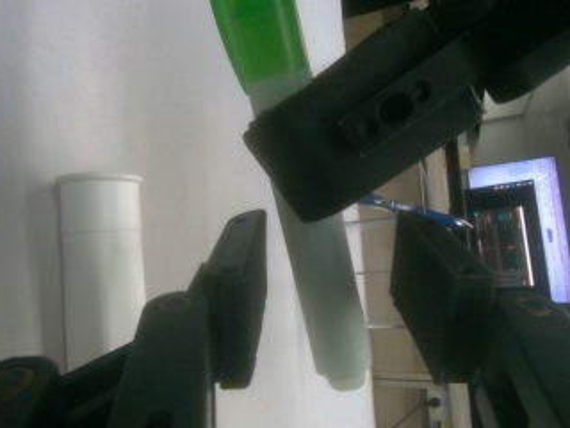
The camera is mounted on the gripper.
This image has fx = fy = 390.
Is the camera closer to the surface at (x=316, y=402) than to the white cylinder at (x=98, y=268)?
No
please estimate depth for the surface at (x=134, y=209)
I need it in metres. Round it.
That's 0.13 metres.
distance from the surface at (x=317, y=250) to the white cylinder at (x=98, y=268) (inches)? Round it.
Roughly 3 inches in a straight line.
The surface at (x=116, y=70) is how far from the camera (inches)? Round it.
It's roughly 6 inches from the lens.
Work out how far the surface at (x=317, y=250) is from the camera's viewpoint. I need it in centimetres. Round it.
It's 9 centimetres away.
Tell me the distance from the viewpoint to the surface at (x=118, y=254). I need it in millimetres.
Maybe 124 millimetres.
